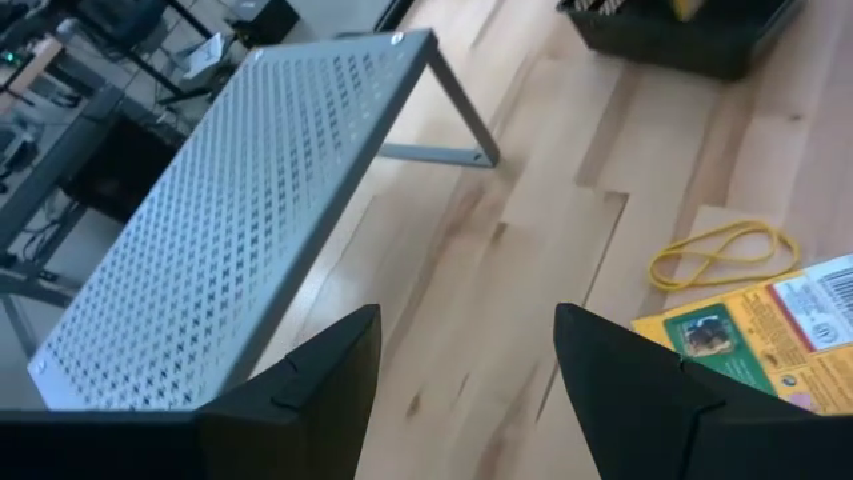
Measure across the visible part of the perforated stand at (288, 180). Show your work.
Actual size ≈ 35.1 cm
Edges: (41, 394), (438, 52)
Size in pixels = √((438 − 41)² + (394 − 52)²) = 524 px
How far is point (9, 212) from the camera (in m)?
2.160
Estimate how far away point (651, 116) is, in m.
0.324
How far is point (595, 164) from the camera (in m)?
0.328
